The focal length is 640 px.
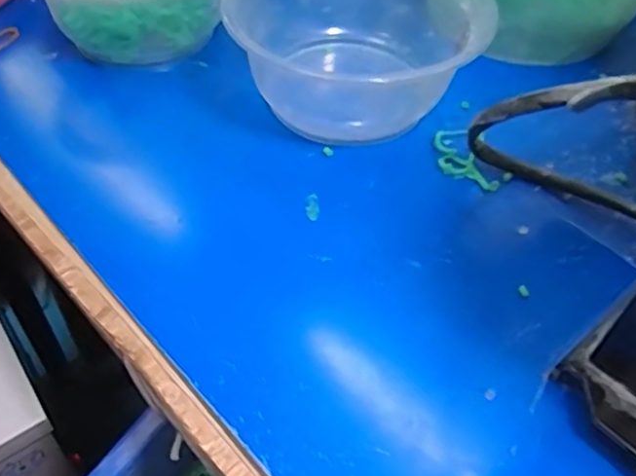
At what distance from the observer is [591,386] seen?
24.4 cm

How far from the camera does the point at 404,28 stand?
38.0 centimetres

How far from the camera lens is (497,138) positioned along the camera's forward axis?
0.349m

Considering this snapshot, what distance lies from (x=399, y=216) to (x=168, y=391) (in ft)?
0.445

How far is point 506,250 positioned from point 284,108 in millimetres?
134

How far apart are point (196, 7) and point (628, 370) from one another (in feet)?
0.922

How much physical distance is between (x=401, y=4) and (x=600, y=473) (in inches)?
10.27

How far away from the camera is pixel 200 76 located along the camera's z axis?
375mm

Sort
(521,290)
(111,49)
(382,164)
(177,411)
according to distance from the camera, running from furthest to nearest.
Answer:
(111,49) → (382,164) → (521,290) → (177,411)

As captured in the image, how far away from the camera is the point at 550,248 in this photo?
304 millimetres

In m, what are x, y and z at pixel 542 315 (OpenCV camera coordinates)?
(0.093, 0.032, 0.280)

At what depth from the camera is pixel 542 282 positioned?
291mm

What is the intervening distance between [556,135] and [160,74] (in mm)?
228

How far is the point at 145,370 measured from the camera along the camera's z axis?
25.3cm

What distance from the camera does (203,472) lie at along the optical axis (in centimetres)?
34.7

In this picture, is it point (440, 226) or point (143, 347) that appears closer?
point (143, 347)

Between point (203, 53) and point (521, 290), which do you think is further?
point (203, 53)

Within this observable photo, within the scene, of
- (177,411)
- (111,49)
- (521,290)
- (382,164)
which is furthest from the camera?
(111,49)

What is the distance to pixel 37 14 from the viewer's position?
0.405m

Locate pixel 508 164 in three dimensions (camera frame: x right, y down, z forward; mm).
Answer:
(94, -37, 329)

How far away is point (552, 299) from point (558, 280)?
0.035 ft

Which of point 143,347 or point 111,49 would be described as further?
point 111,49

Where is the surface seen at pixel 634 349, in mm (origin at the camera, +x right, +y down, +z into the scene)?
(106, 37, 231)
